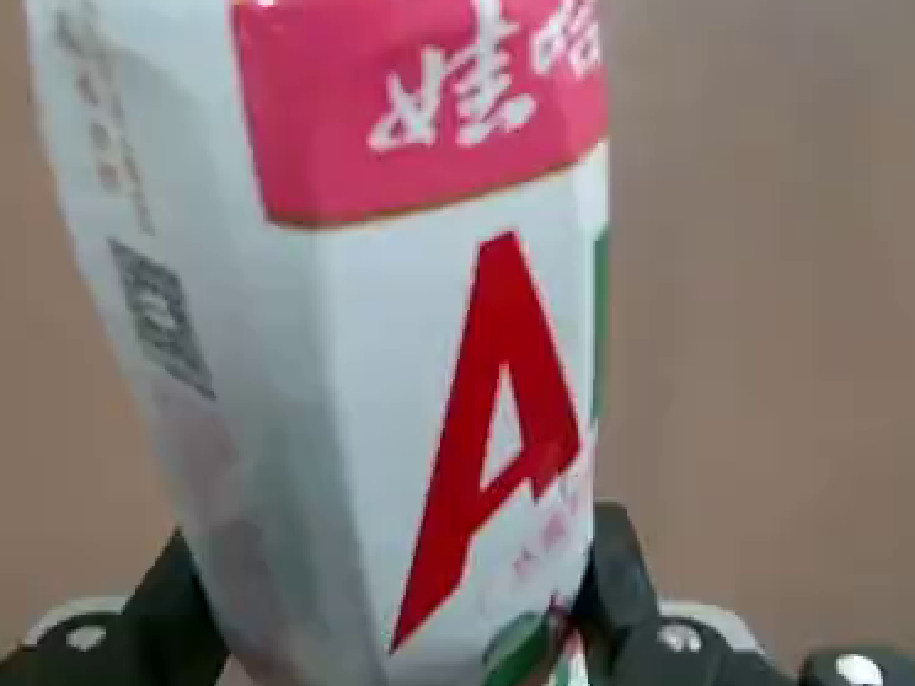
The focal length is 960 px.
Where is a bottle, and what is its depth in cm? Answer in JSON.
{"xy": [316, 43], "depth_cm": 6.5}
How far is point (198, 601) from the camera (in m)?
0.121
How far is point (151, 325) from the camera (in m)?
0.085
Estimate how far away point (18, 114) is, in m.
0.353
